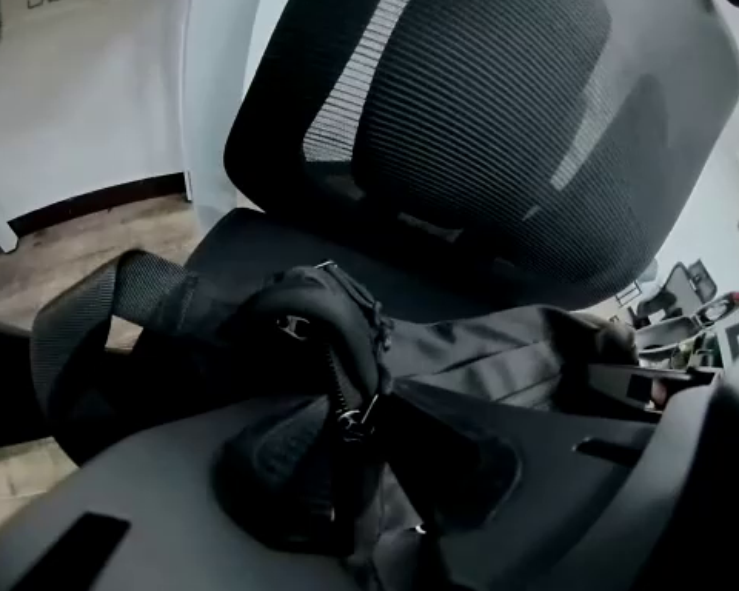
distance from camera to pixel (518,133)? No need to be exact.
12 cm.
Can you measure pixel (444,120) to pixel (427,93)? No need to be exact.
2 cm.
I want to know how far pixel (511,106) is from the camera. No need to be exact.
11 cm.
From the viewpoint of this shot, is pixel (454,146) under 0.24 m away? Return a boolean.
True
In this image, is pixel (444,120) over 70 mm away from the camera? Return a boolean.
True
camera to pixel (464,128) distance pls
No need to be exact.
12 cm.
